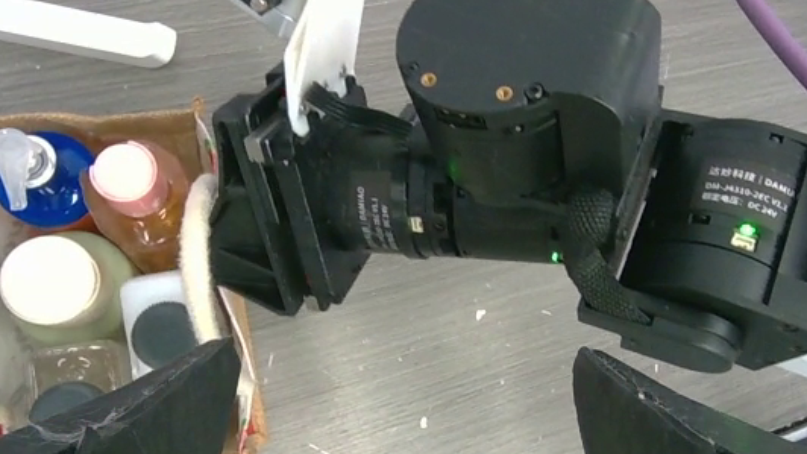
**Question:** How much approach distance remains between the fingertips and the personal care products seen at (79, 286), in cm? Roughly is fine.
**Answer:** 12 cm

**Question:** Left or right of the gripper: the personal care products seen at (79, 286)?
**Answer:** left

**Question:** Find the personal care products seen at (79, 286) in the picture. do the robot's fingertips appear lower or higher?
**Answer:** lower

